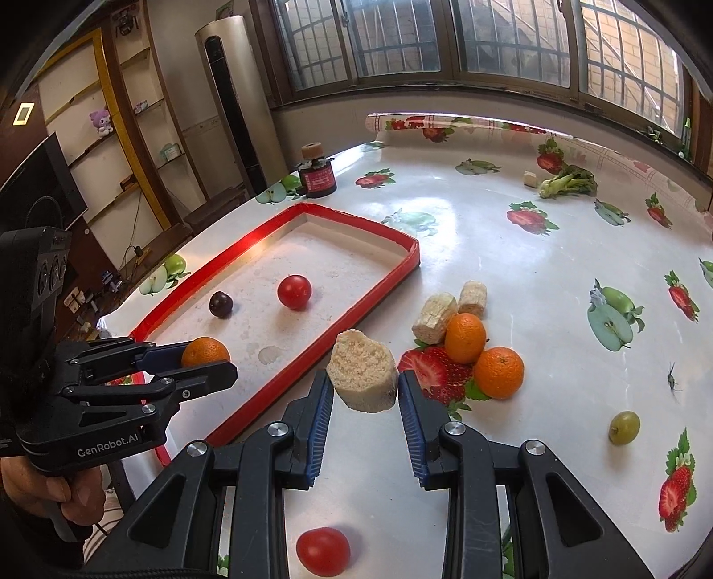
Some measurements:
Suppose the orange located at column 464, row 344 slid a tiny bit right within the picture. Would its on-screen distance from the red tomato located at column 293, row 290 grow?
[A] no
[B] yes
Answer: B
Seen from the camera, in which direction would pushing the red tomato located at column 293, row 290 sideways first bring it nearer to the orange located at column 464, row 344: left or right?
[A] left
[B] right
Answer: B
